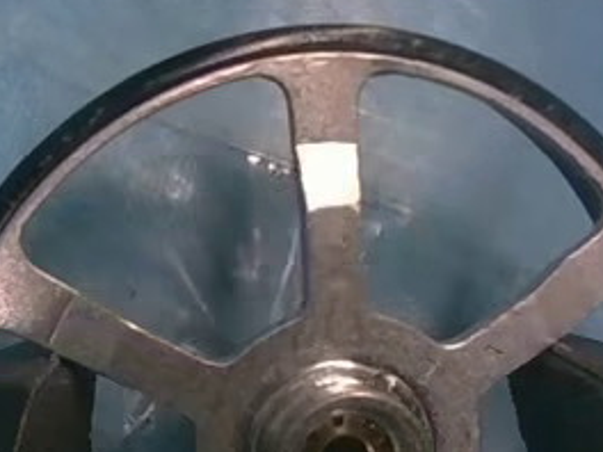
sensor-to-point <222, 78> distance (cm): 9.3
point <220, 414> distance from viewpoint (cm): 8.8
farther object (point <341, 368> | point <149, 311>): point <149, 311>
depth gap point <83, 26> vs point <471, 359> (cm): 3.1
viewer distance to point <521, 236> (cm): 12.8
